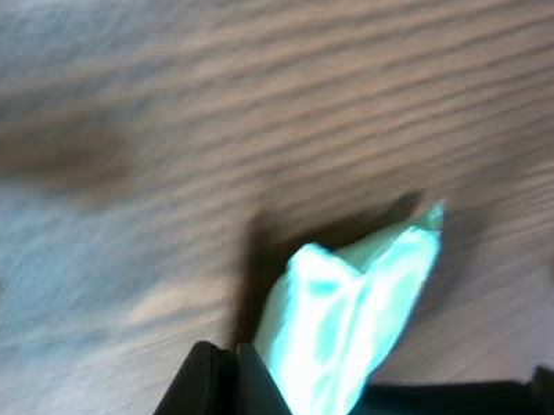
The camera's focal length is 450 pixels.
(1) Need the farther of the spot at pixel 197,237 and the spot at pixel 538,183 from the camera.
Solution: spot at pixel 538,183
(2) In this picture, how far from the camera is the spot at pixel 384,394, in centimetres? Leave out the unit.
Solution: 20.6
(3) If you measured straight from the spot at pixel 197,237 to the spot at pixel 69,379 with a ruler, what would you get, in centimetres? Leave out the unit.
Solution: 5.3
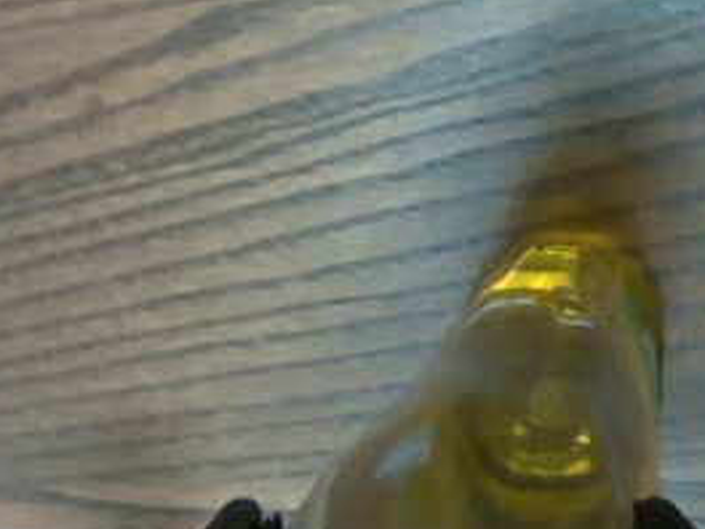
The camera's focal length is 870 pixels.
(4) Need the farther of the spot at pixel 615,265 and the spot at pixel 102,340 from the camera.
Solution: spot at pixel 102,340
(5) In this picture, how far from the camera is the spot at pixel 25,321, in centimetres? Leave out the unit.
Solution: 24.5
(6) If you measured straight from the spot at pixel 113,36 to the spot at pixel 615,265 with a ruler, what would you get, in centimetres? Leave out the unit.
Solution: 13.4
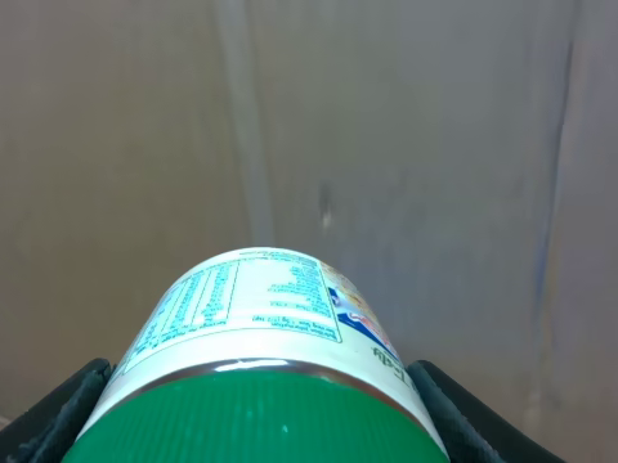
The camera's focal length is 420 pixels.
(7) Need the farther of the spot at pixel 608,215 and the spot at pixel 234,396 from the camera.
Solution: spot at pixel 608,215
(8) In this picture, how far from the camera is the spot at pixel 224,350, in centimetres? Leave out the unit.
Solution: 7.0
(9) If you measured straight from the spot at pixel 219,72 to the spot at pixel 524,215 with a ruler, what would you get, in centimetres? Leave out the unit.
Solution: 15.9
